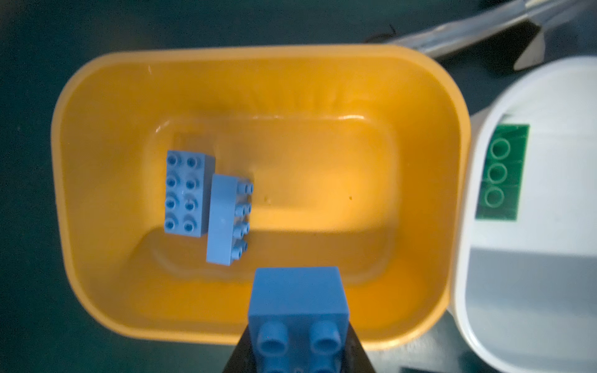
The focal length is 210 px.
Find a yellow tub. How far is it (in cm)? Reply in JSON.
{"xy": [340, 126], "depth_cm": 17.7}
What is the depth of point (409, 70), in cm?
11.7
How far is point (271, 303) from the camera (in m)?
0.070
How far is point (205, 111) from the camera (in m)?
0.177
